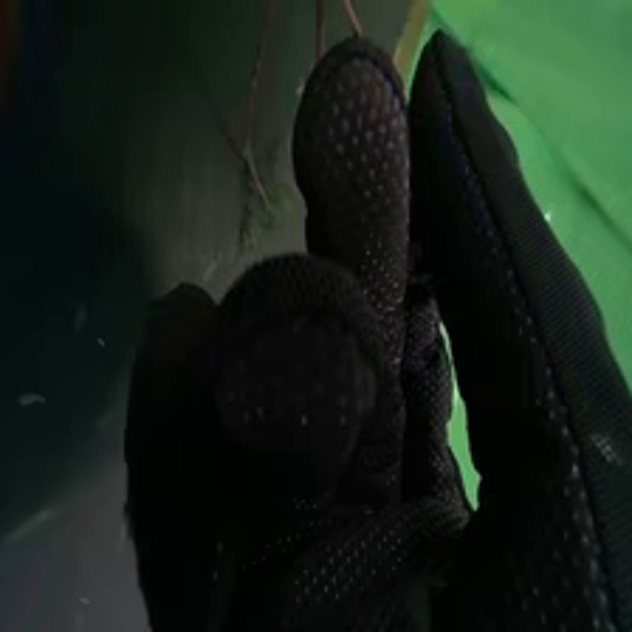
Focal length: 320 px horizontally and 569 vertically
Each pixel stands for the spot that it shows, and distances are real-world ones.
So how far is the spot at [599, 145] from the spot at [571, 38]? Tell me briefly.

It comes to 23.4 cm.

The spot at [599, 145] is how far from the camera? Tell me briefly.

I'd estimate 106.3 cm.

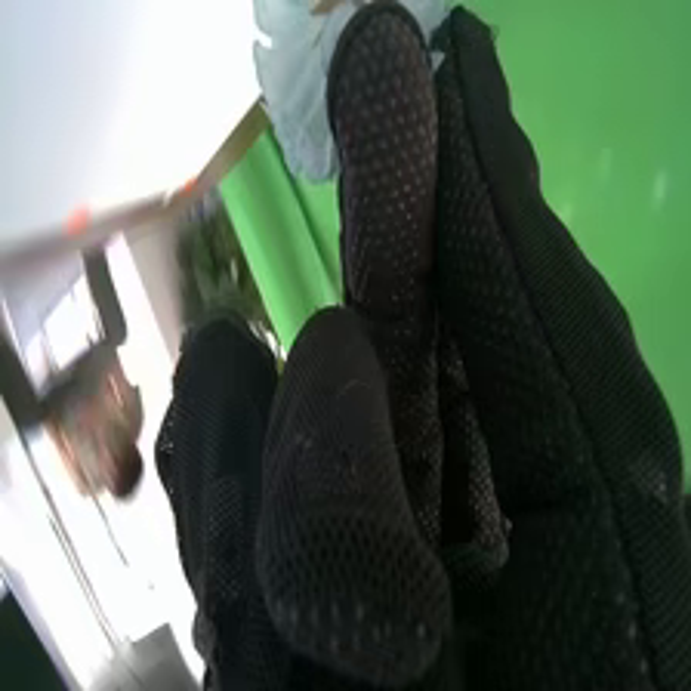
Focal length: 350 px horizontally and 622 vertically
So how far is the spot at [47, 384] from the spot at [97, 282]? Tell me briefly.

It comes to 40.6 cm.

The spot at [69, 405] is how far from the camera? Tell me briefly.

I'd estimate 202.6 cm.

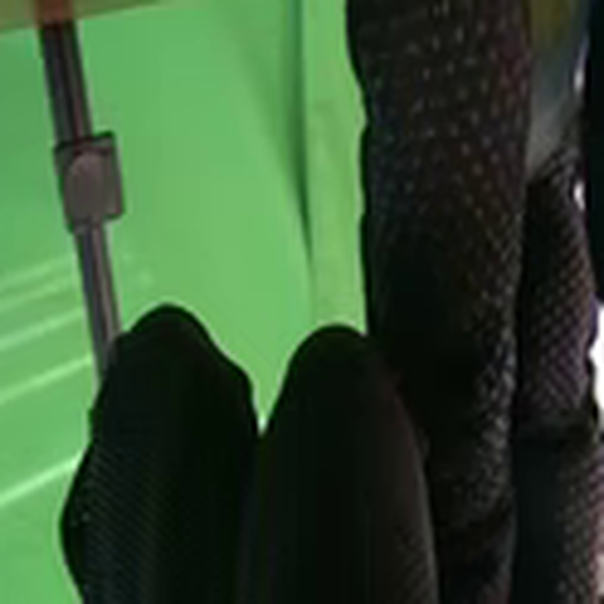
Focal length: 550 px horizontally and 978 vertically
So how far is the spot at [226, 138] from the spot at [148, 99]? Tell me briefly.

It comes to 16.0 cm.

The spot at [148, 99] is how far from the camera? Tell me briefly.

I'd estimate 112.4 cm.

